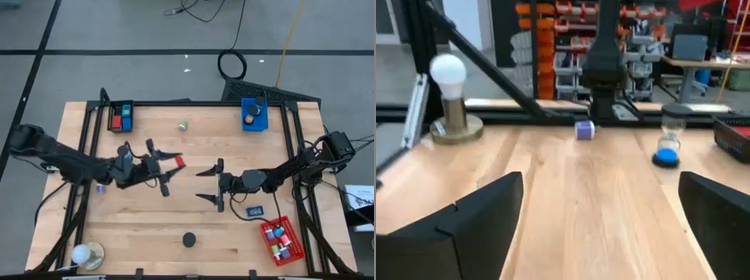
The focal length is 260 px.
lateral gap from the jaws to the small blue hourglass at (667, 145) - Right 14 cm.
the small blue hourglass at (667, 145) forward distance from tips along the gripper's axis - 30 cm.
